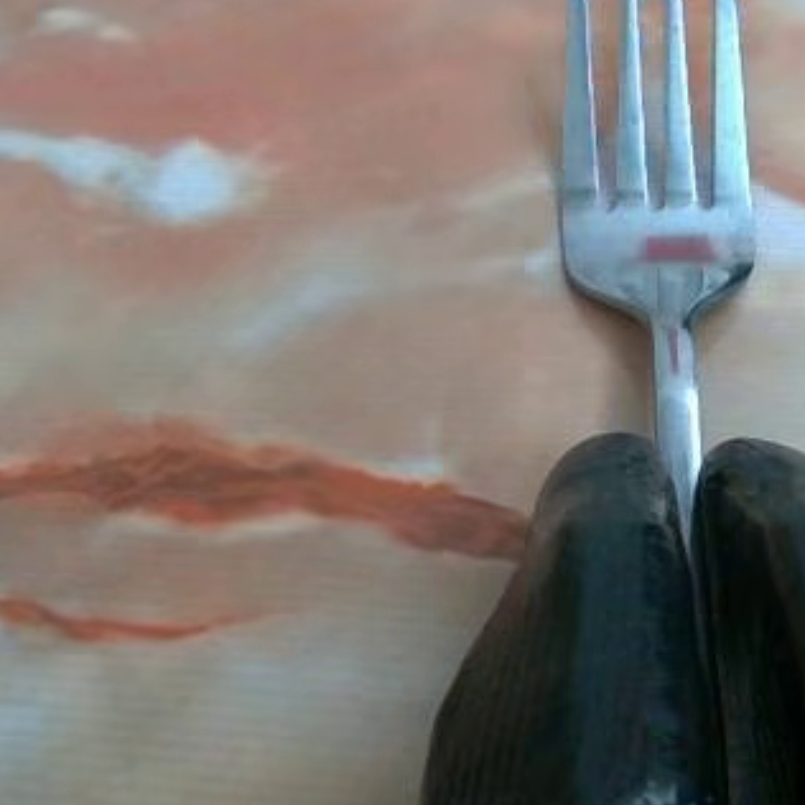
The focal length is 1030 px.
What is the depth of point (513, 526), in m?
0.109
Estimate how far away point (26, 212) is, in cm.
13.9
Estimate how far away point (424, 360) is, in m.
0.122
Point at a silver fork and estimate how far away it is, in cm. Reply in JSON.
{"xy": [658, 258], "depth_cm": 12.5}
